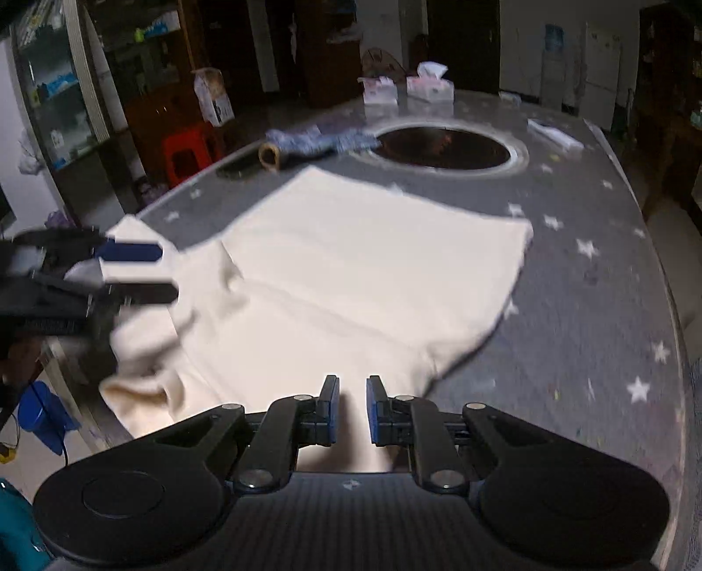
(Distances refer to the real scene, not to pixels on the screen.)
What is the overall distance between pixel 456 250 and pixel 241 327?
0.615ft

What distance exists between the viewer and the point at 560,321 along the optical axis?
0.711 ft

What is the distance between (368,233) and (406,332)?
119 mm

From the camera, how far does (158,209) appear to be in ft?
1.39

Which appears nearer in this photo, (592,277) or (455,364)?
(455,364)

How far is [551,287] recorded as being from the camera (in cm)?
24.1

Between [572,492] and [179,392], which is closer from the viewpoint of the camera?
[572,492]

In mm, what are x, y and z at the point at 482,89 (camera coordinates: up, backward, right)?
(3050, -3622, 1877)

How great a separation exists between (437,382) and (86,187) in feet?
6.71

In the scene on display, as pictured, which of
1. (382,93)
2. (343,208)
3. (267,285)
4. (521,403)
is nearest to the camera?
(521,403)

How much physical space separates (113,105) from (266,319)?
6.627 ft

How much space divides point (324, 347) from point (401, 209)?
0.616ft

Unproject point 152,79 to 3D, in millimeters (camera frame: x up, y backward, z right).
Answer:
(1617, -1598, -1437)

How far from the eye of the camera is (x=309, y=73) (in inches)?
124.71

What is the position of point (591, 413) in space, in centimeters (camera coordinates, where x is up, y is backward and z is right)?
(-7.2, -16.3, 15.8)

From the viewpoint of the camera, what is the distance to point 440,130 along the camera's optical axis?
0.55 metres

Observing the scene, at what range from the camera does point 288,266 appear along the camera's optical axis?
0.28 meters

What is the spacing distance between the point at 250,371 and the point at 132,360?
0.11 m

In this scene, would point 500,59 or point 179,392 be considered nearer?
point 179,392

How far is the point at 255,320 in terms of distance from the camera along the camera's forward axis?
22.9cm

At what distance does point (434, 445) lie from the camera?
0.07m

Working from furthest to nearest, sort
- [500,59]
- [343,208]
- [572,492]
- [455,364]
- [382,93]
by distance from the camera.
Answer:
[500,59] → [382,93] → [343,208] → [455,364] → [572,492]

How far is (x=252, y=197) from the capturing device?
1.305 ft
